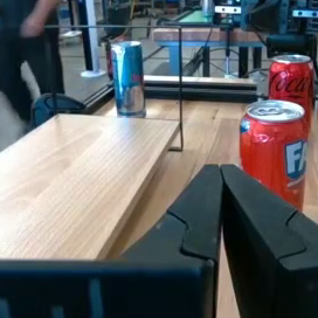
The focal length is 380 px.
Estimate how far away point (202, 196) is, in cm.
8.3
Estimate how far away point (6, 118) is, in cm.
323.5
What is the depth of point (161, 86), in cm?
83.8
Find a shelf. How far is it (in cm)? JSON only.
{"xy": [57, 184], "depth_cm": 39.0}
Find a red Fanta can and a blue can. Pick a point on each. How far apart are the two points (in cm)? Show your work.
Red Fanta can: at (275, 151), depth: about 33.4 cm
Blue can: at (127, 79), depth: about 64.6 cm
Gap across the image: about 20.2 cm
Depth gap = 64.6 - 33.4 = 31.2 cm
Straight-line distance = sqrt(gap across the image^2 + depth gap^2) = sqrt(20.2^2 + 31.2^2) = 37.2 cm
